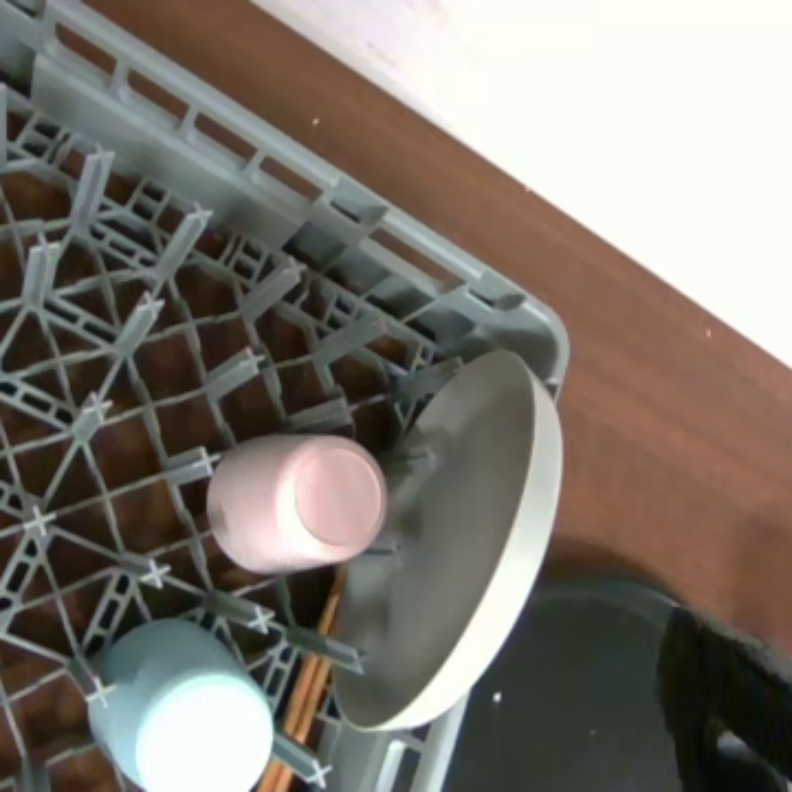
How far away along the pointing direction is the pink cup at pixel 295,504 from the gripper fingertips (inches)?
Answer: 7.7 inches
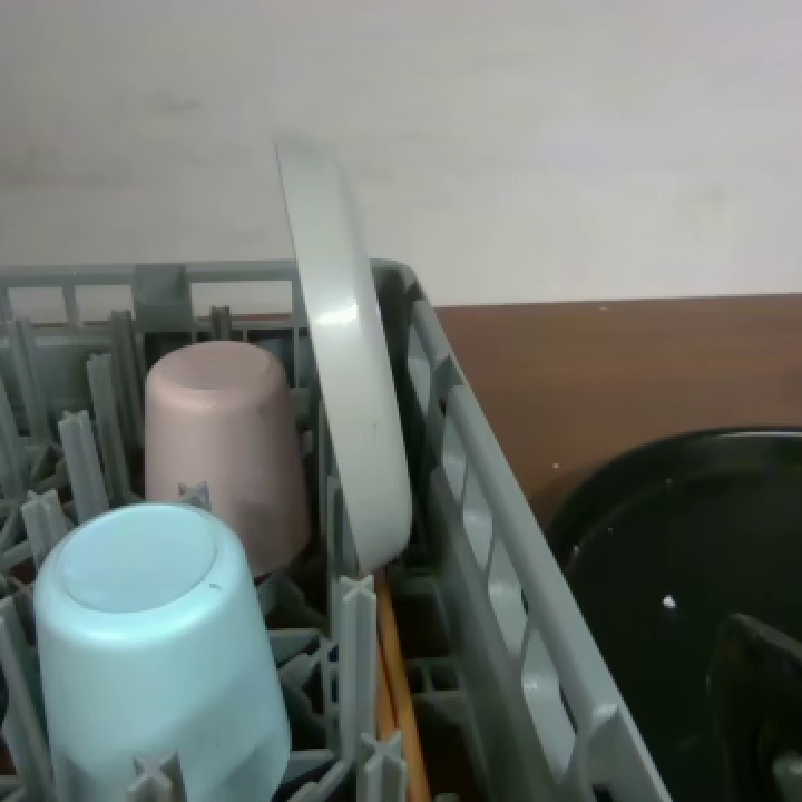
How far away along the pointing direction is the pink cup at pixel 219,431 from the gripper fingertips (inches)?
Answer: 6.9 inches
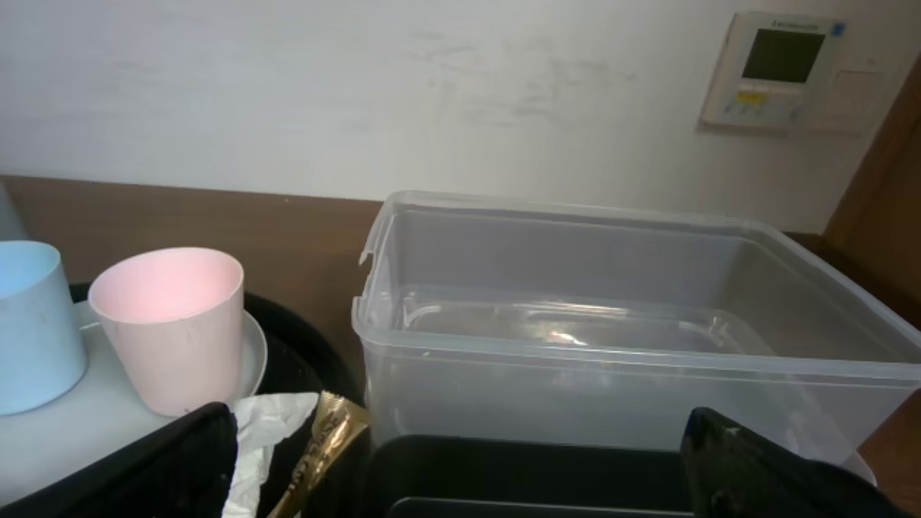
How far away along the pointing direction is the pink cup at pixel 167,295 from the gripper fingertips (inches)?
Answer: 7.3 inches
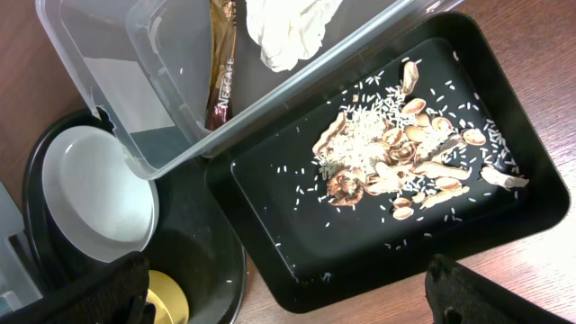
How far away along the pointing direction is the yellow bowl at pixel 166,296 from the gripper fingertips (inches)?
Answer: 7.3 inches
